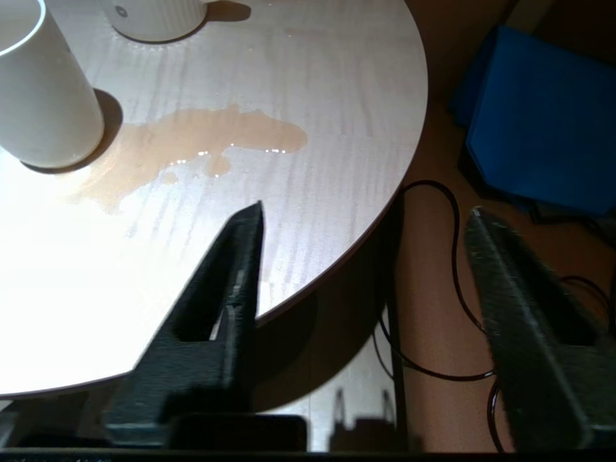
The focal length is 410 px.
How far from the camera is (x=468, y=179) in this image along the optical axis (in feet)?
2.199

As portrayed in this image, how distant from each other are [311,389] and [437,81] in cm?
61.8

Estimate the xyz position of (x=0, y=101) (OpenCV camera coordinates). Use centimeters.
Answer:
(-17.7, -7.5, 25.0)

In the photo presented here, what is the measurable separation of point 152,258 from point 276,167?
11.0 centimetres

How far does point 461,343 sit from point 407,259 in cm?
13.9

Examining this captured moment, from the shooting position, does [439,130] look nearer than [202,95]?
No

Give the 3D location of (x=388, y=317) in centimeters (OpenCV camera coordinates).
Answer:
(11.4, 12.2, 57.6)

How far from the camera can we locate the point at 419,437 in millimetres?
499

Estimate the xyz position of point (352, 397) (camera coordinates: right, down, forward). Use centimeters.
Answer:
(6.0, 22.3, 54.7)

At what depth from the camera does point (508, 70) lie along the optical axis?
59.4cm

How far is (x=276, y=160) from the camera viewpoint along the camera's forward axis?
1.055 feet

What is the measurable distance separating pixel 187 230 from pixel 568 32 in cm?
68.0

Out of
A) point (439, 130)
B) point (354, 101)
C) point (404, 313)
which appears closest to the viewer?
point (354, 101)

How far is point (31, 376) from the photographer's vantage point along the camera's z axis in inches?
9.73

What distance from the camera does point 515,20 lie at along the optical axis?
2.111 feet

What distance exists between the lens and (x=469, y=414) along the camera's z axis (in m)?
0.509

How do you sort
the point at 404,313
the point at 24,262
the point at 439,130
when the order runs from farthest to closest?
the point at 439,130 → the point at 404,313 → the point at 24,262

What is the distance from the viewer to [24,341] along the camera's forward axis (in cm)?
25.7

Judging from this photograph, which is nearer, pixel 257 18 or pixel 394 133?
pixel 394 133

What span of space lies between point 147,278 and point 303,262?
10.2 centimetres

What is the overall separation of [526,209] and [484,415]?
1.078 ft

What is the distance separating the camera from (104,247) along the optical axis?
287mm

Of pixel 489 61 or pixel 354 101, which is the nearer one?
pixel 354 101
